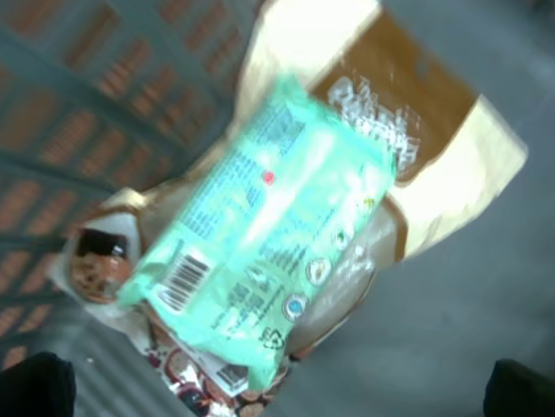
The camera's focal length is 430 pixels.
Query: Is the barcode at (189,272) on the gripper's right or left side?
Result: Left
Query: Along the gripper's pointing direction, how far is the fingertip plane from the pale green packet at (234,270), in cm?
Result: ~9.0 cm
Query: Which way is the pale green packet at (234,270) from the gripper, left or right?
Result: Left
Query: Forward gap along the gripper's pointing direction between gripper tips and the barcode at (189,272), in cm?
Result: ~9.0 cm
